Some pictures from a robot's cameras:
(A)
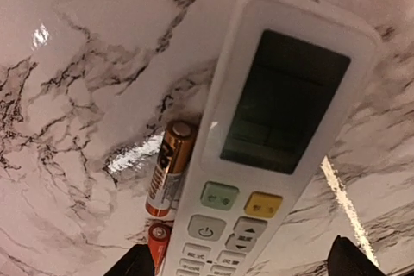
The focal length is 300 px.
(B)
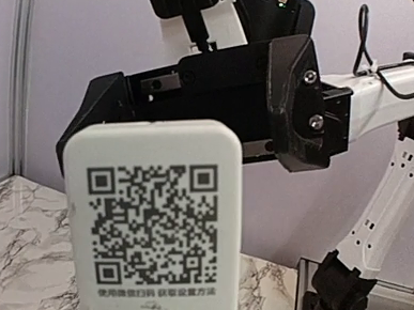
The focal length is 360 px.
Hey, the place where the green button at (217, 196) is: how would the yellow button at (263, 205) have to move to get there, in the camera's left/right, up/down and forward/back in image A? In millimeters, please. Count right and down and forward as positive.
[-14, -4, -2]
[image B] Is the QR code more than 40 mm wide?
no
